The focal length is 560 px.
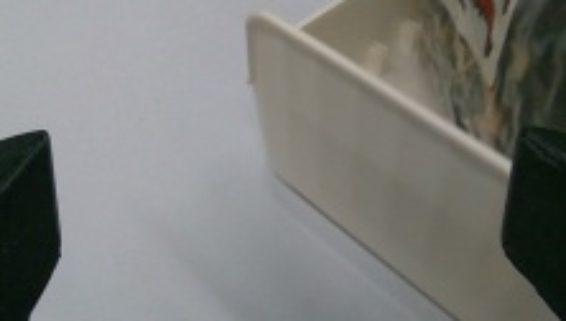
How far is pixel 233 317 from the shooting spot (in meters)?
0.205

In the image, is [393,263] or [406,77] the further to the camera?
[406,77]

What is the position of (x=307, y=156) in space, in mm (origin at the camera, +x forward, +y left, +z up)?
(201, -8, 2)

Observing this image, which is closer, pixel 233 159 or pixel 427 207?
pixel 427 207

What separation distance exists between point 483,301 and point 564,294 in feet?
0.303

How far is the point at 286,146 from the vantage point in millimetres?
208

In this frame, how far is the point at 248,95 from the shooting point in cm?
28.0

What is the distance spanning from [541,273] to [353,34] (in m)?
0.176

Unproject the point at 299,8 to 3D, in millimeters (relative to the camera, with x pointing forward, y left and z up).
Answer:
(326, -9, 90)

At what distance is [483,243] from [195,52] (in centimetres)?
19.8

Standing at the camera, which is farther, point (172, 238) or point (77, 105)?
point (77, 105)

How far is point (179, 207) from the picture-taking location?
0.776 feet

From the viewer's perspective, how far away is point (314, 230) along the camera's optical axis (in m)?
0.227

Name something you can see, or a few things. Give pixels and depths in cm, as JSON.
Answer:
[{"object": "white sheet", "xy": [26, 3], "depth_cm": 34.1}, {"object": "cream tray", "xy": [383, 182], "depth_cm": 17.2}]

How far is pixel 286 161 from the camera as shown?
0.217m

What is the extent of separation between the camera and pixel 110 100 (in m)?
0.280

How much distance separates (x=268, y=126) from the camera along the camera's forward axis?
20.9 cm

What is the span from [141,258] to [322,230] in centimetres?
7.3
